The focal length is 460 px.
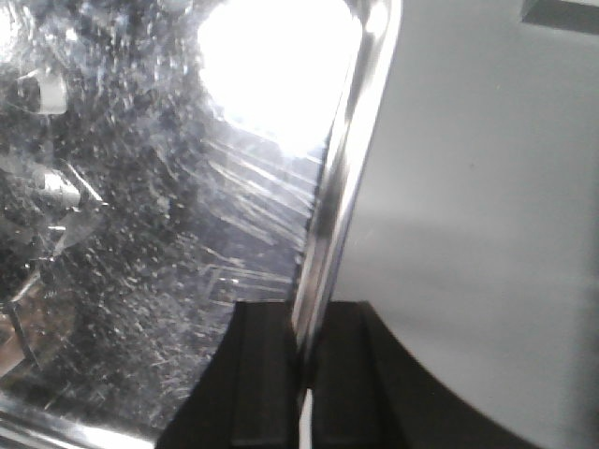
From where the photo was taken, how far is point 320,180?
14.9 centimetres

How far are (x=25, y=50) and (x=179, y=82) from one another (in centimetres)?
5.1

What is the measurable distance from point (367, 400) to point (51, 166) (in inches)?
5.12

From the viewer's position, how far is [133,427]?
16.6 cm

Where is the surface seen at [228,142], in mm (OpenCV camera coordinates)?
(-22, -21, 149)

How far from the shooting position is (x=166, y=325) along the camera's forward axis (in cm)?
15.9

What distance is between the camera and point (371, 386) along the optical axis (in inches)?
3.12

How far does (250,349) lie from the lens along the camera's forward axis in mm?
87

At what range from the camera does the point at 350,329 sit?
0.308ft

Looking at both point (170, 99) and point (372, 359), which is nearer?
point (372, 359)

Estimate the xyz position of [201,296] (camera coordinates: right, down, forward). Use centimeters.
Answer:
(-3.3, 3.0, 15.8)

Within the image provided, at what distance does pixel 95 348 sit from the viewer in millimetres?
162

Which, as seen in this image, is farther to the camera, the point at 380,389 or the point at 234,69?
the point at 234,69

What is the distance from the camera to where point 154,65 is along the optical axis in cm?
14.8

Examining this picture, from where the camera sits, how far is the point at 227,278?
15.6 centimetres

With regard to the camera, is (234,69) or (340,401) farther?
(234,69)

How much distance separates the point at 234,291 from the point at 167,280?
0.076 feet

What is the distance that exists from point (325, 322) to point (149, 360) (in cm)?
9.0

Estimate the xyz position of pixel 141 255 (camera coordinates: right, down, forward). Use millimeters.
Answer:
(-53, 16, 156)

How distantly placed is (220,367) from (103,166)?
95 millimetres

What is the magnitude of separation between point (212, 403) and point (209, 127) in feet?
0.315
